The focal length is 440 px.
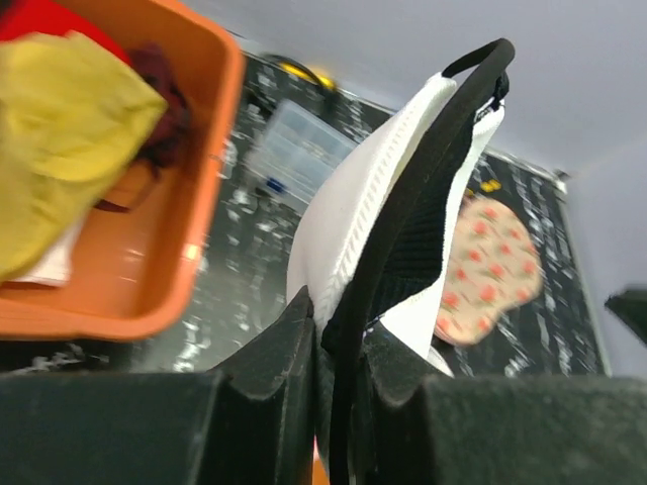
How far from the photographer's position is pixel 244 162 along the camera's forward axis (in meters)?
0.579

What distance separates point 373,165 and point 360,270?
3.3 centimetres

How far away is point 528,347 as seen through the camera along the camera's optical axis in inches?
26.81

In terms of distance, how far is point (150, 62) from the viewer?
1.634 feet

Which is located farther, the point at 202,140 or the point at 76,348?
the point at 202,140

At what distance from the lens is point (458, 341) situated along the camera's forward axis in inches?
22.04

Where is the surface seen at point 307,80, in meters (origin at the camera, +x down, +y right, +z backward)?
(-0.261, -0.024, -0.707)

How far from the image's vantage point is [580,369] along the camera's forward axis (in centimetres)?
71.7

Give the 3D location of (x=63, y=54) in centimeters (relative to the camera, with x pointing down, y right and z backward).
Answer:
(-17.5, -24.2, -41.3)

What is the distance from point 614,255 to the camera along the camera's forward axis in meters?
0.843

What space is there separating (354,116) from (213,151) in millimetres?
350

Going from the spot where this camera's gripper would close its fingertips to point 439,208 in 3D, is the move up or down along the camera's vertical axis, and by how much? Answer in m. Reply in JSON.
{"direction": "up", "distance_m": 0.030}

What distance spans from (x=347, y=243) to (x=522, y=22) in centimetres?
68.3

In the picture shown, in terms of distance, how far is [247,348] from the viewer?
94mm

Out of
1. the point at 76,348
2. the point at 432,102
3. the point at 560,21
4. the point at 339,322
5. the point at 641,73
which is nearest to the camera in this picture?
the point at 339,322

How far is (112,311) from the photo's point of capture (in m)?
0.427

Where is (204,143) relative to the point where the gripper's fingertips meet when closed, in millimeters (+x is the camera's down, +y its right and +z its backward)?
(-120, -124, -303)

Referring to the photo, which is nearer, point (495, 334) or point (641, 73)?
point (495, 334)

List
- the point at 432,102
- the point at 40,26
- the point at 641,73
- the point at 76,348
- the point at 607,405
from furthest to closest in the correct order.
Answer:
the point at 641,73
the point at 40,26
the point at 76,348
the point at 432,102
the point at 607,405

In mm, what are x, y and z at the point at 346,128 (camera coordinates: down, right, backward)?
(-181, 37, -700)

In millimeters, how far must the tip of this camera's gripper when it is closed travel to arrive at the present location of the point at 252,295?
370

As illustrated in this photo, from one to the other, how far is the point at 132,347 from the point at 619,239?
0.884 metres

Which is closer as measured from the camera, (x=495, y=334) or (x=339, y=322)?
(x=339, y=322)

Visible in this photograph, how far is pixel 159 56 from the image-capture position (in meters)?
0.502

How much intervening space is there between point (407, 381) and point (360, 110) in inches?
27.87

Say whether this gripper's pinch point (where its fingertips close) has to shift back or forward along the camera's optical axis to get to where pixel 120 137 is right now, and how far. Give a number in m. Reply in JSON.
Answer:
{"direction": "forward", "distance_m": 0.262}

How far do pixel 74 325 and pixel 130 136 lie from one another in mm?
185
